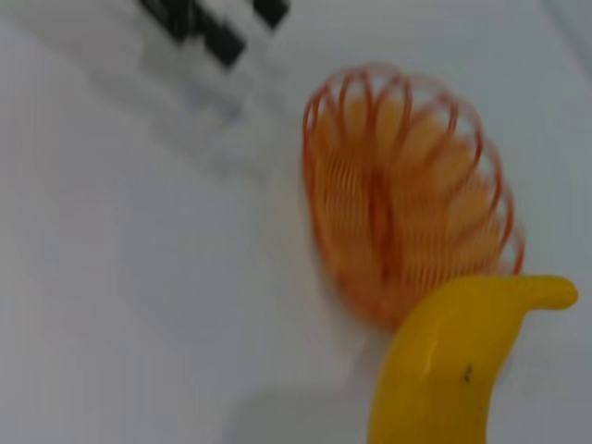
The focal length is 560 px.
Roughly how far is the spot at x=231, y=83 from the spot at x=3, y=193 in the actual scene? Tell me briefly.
My estimate is 15.7 cm.
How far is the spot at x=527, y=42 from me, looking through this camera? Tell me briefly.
Depth: 49.5 cm.
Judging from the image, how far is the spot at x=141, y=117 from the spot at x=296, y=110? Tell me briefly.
Looks like 10.1 cm.
